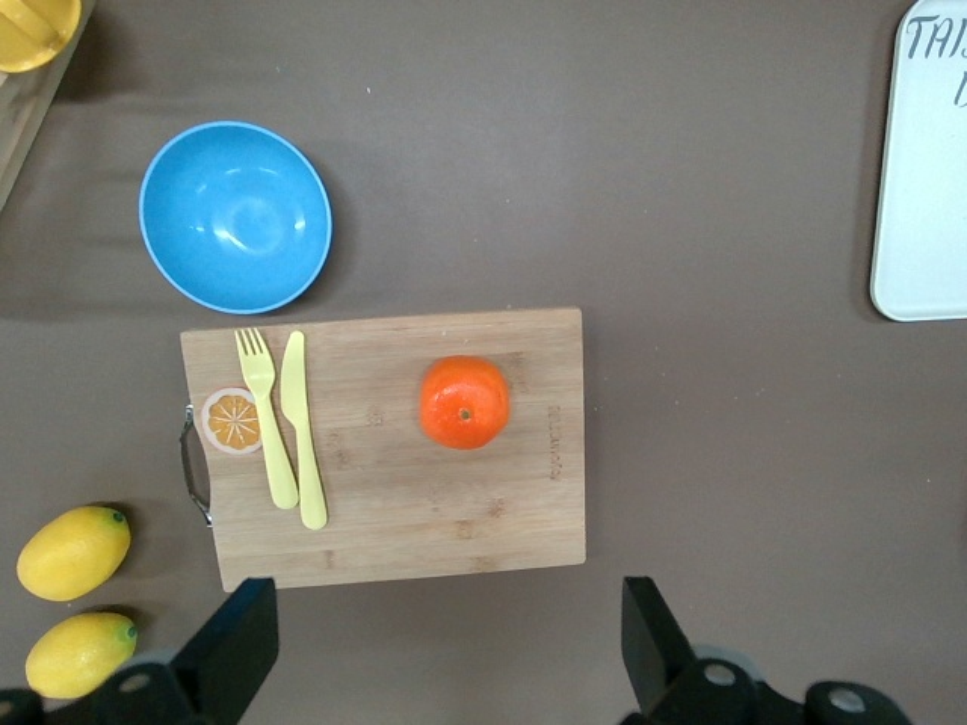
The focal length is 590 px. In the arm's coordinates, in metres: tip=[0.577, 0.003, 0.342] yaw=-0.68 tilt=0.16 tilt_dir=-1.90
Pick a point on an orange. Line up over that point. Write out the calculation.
Orange: at (464, 393)
Going straight down, the gripper lands at: (453, 348)
Offset right in the picture: about 0.008 m
Offset up in the picture: about -0.023 m
Picture right, in the arm's axes = (cos(yaw), sin(yaw)) = (cos(-0.68), sin(-0.68)) = (0.778, -0.629)
Picture up, in the arm's axes = (-sin(yaw), cos(yaw)) = (0.629, 0.778)
Move = offset right * picture right + offset up * picture up = 0.008 * (0.778, -0.629) + (-0.023) * (0.629, 0.778) = (-0.008, -0.023) m
Goal = tip + move = (0.577, 0.003) + (-0.008, -0.023) = (0.569, -0.020) m
Distance to move = sqrt((-0.008)^2 + (-0.023)^2) = 0.024 m
Lined up already (within 0.02 m)? 0.024 >= 0.02, so no
